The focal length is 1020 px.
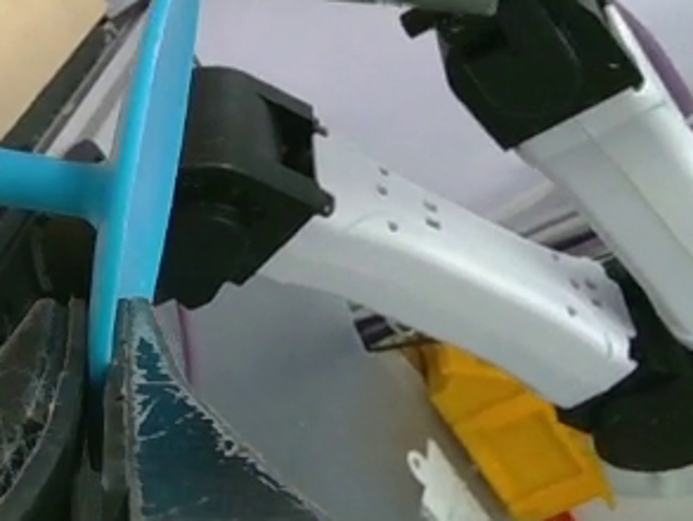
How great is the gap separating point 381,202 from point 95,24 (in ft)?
0.955

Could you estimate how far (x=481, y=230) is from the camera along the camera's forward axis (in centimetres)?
49.9

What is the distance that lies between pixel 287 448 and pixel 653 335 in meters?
0.228

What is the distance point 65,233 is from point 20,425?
0.396 metres

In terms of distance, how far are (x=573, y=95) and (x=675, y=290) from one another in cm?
14.3

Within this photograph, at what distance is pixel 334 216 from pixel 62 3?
0.291 m

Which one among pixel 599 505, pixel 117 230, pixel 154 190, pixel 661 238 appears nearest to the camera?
pixel 117 230

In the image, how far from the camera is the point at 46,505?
0.079 metres

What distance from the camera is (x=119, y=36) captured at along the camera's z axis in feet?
2.202

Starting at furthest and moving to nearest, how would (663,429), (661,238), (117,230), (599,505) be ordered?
(599,505) > (663,429) > (661,238) > (117,230)

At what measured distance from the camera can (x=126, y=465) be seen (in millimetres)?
86

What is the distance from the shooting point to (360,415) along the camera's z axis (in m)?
0.750

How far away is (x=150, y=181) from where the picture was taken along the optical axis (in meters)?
0.145

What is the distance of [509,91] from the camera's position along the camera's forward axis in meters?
0.369

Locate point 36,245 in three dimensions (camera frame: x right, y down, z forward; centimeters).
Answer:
(-15.1, -0.6, 47.9)

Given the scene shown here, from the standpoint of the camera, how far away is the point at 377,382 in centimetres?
80.3

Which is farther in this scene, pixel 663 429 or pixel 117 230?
pixel 663 429

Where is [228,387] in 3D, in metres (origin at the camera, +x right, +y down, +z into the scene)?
(-0.072, 0.074, 0.608)

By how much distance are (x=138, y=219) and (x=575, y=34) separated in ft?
0.860

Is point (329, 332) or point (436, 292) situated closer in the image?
point (436, 292)

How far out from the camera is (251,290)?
690mm

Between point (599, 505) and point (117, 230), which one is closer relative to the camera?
point (117, 230)

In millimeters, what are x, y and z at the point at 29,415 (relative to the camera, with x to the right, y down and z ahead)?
(-30, 15, 95)
